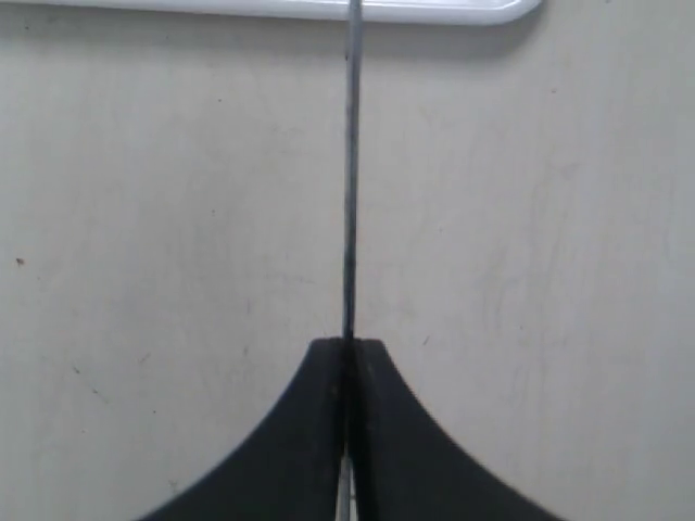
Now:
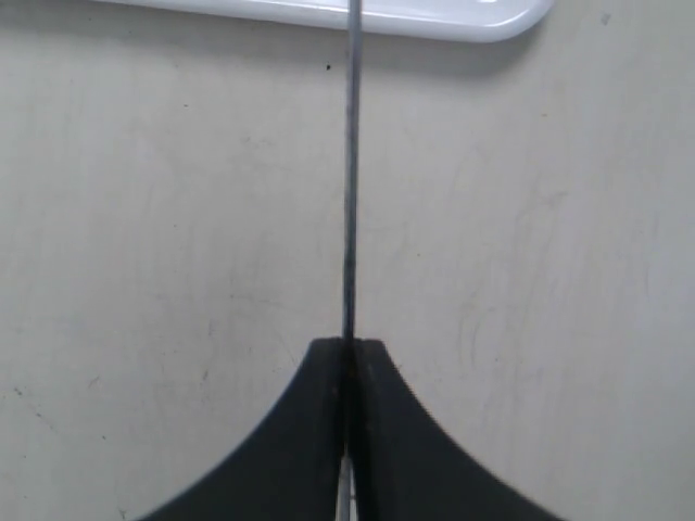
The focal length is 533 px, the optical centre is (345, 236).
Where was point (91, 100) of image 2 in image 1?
[135, 99]
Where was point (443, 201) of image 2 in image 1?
[461, 177]
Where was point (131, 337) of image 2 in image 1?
[177, 316]
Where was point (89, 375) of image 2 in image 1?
[140, 353]
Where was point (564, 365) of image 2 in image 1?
[587, 332]
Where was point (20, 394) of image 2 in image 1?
[77, 373]
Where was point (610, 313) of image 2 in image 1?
[631, 279]
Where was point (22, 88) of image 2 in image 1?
[73, 92]
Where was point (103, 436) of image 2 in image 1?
[154, 411]
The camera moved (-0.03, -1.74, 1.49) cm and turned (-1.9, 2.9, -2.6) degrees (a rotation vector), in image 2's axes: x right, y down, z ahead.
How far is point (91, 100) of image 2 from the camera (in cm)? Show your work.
Match in image 1: (135, 99)
Lens distortion: small
Without the rotation = (135, 99) rotated by (1.9, -2.9, 2.6) degrees = (108, 66)
Parallax in y = 66 - 100 = -34 px
Pixels from centre = 66 - 236 = -170 px
Depth = (focal length * move down - pixels from centre * move ahead) / parallax = (533 * (-1.74) - (-170) * 1.49) / (-34) = (-927.42 - (-253.3)) / (-34) = -674.12 / (-34) = 19.8 cm
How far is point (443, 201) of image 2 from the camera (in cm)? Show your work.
Match in image 1: (461, 177)
Lens distortion: small
Without the rotation = (461, 177) rotated by (1.9, -2.9, 2.6) degrees = (436, 164)
Parallax in y = 164 - 201 = -37 px
Pixels from centre = 164 - 236 = -72 px
Depth = (focal length * move down - pixels from centre * move ahead) / parallax = (533 * (-1.74) - (-72) * 1.49) / (-37) = (-927.42 - (-107.28)) / (-37) = -820.14 / (-37) = 22.2 cm
